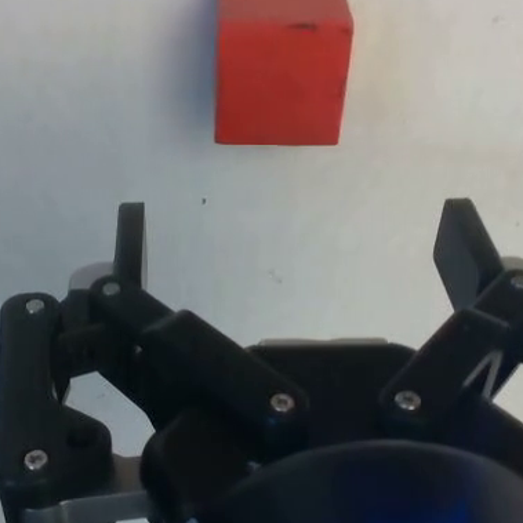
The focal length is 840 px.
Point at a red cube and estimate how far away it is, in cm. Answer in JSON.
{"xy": [282, 39], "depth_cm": 30.1}
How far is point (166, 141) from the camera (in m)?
0.386
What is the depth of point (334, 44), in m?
0.302
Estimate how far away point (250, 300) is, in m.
0.447
